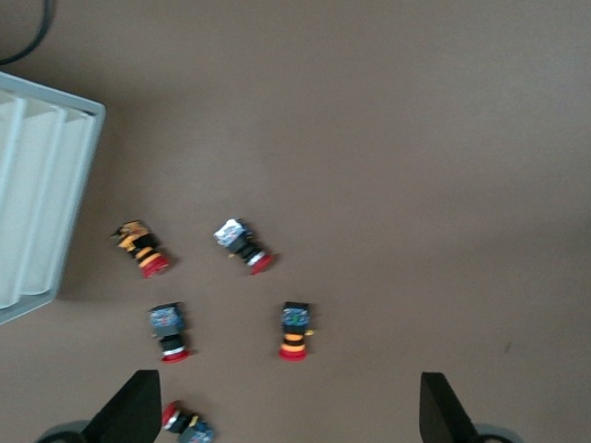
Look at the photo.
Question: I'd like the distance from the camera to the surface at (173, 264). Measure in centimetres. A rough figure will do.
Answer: 63

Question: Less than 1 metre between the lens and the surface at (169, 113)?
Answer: Yes.

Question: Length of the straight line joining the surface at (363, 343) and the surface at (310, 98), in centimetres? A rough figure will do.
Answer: 35

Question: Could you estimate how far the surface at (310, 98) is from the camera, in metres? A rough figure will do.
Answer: 0.60

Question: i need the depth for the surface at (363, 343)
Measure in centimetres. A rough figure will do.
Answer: 62

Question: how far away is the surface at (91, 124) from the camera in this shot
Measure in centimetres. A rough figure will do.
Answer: 60

